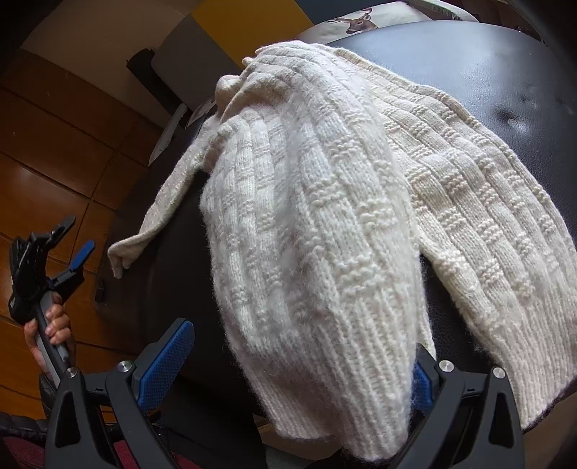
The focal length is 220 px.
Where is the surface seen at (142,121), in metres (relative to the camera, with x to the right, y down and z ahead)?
(-1.070, -0.868, 1.242)

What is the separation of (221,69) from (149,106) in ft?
2.698

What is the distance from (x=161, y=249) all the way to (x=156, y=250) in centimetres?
2.2

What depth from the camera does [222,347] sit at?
0.183m

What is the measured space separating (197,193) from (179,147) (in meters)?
0.286

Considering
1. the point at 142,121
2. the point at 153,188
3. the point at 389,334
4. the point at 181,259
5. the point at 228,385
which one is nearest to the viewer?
the point at 389,334

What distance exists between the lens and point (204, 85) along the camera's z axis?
0.855 metres

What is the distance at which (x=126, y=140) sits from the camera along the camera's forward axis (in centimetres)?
112.7

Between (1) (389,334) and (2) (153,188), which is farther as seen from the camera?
(2) (153,188)

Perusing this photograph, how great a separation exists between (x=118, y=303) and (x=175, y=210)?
1.014 feet

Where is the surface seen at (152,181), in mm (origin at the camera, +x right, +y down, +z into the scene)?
(-390, -160, 543)

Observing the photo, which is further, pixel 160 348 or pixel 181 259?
pixel 181 259

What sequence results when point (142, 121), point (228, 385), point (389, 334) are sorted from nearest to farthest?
1. point (389, 334)
2. point (228, 385)
3. point (142, 121)

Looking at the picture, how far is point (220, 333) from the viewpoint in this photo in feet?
0.625

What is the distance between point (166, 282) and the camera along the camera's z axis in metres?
0.283

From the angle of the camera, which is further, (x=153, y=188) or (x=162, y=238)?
(x=153, y=188)

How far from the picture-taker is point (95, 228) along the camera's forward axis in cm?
89.7

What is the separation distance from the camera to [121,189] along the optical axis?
1.074m

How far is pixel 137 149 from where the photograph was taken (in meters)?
1.198

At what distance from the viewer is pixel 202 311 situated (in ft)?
0.706

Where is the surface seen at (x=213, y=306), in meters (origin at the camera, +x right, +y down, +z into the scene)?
(-0.076, 0.072, 0.207)

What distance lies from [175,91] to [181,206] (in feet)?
3.306

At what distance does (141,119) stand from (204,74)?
81.9cm
